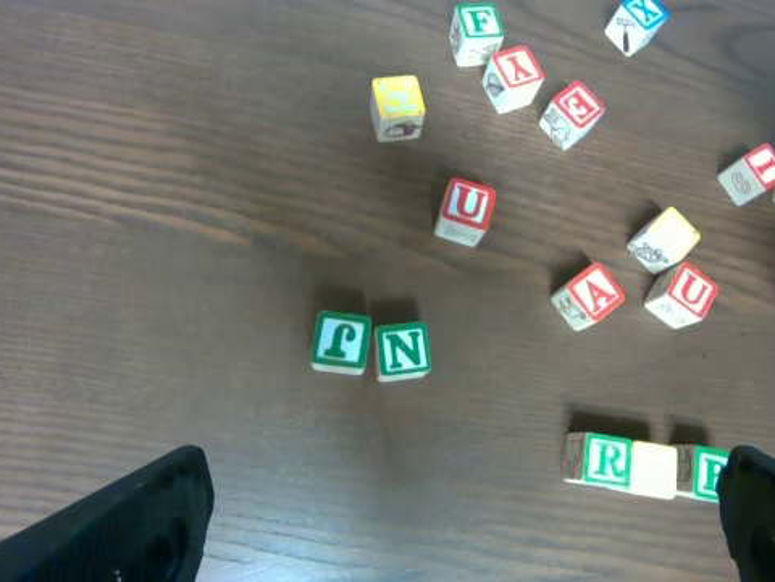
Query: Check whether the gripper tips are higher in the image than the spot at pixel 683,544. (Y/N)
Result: Y.
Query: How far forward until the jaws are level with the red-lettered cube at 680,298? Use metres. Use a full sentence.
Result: Along the gripper's pointing direction, the red-lettered cube at 680,298 lies ahead of the fingertips by 0.237m.
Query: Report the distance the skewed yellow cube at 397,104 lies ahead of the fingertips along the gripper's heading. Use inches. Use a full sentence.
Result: In the pointing direction, the distance still to close between the jaws and the skewed yellow cube at 397,104 is 11.4in.
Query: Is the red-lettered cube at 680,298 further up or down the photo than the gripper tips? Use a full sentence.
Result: The red-lettered cube at 680,298 is further up in the photo.
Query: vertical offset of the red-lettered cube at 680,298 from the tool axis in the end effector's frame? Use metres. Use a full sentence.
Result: The TCP, moving up or down in the gripper's own frame to center on the red-lettered cube at 680,298, needs to go 0.083m down.
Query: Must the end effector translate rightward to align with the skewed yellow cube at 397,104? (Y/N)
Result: N
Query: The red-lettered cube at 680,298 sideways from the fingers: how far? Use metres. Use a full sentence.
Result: The TCP must translate sideways to align with the red-lettered cube at 680,298, by 0.145m right.
